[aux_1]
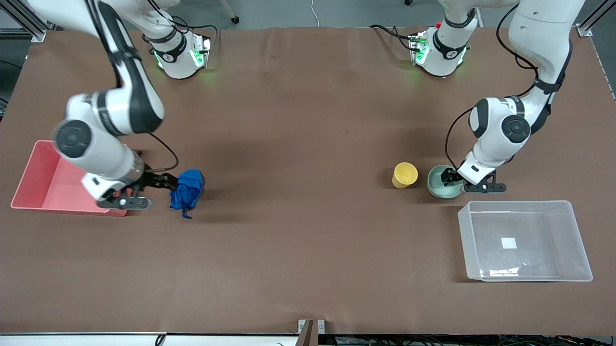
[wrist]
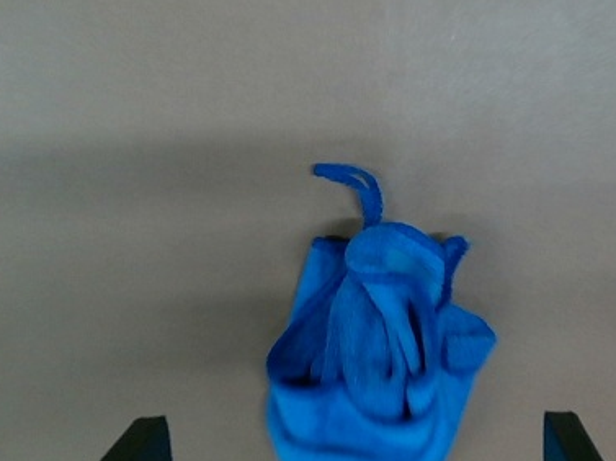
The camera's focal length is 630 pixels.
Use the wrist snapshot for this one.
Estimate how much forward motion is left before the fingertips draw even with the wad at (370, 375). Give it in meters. 0.098 m
